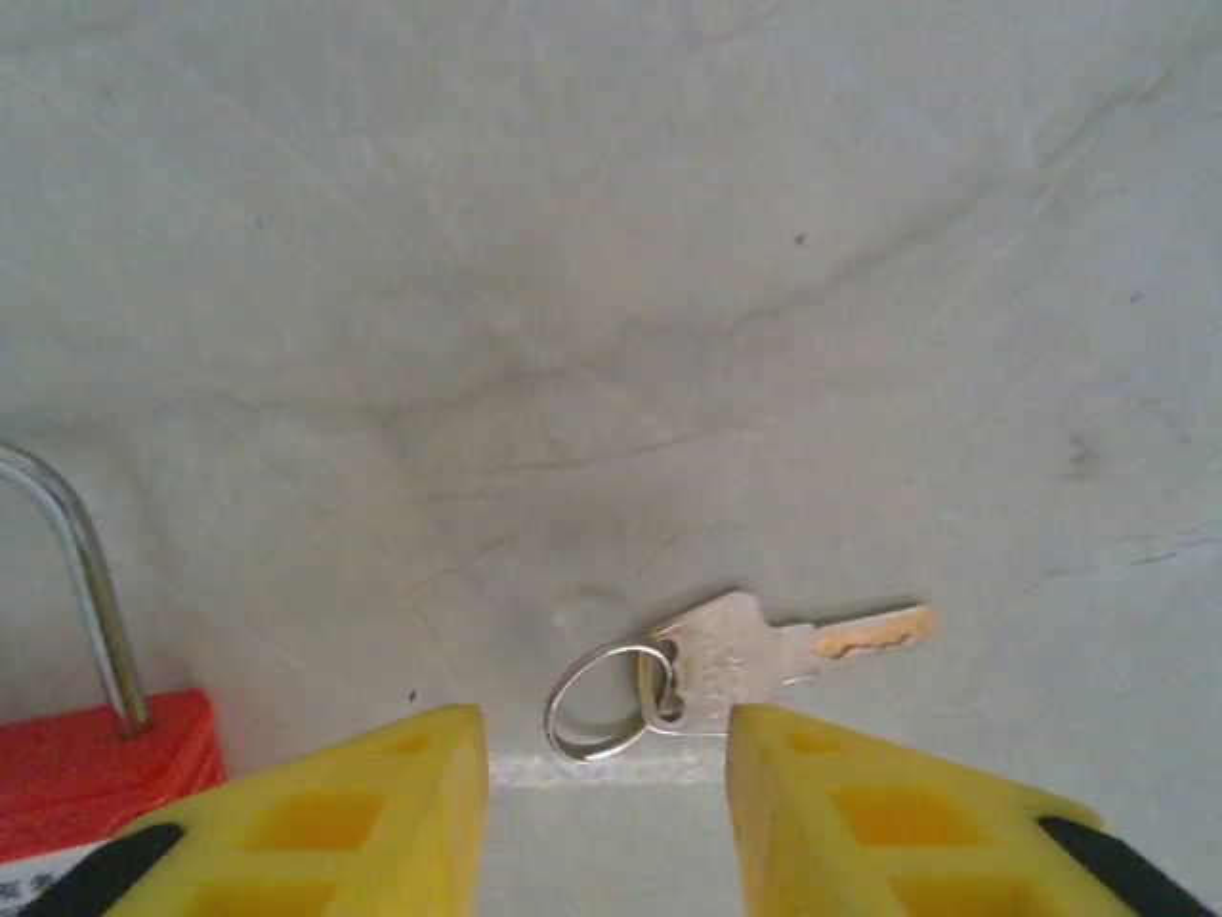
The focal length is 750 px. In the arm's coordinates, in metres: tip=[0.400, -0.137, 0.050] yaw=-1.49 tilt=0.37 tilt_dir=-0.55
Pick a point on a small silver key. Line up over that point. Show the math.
Small silver key: at (732, 658)
Where the gripper would land: (568, 661)
Gap right in the picture: about 0.027 m
Gap up in the picture: about -0.002 m
Picture right, in the arm's axes = (cos(yaw), sin(yaw)) = (cos(-1.49), sin(-1.49)) = (0.081, -0.997)
Picture up, in the arm's axes = (-sin(yaw), cos(yaw)) = (0.997, 0.081)
Move = gap right * picture right + gap up * picture up = 0.027 * (0.081, -0.997) + (-0.002) * (0.997, 0.081) = (0.000, -0.027) m
New position = tip + move = (0.400, -0.137) + (0.000, -0.027) = (0.400, -0.164) m
Distance to move = sqrt(0.000^2 + (-0.027)^2) = 0.027 m
Already lined up (within 0.02 m)? 0.027 >= 0.02, so no
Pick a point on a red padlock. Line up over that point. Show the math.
Red padlock: at (83, 772)
Where the gripper would land: (568, 661)
Gap right in the picture: about -0.063 m
Gap up in the picture: about -0.003 m
Picture right, in the arm's axes = (cos(yaw), sin(yaw)) = (cos(-1.49), sin(-1.49)) = (0.081, -0.997)
Picture up, in the arm's axes = (-sin(yaw), cos(yaw)) = (0.997, 0.081)
Move = gap right * picture right + gap up * picture up = -0.063 * (0.081, -0.997) + (-0.003) * (0.997, 0.081) = (-0.008, 0.063) m
New position = tip + move = (0.400, -0.137) + (-0.008, 0.063) = (0.392, -0.074) m
Distance to move = sqrt((-0.008)^2 + 0.063^2) = 0.064 m
Already lined up (within 0.02 m)? 0.064 >= 0.02, so no
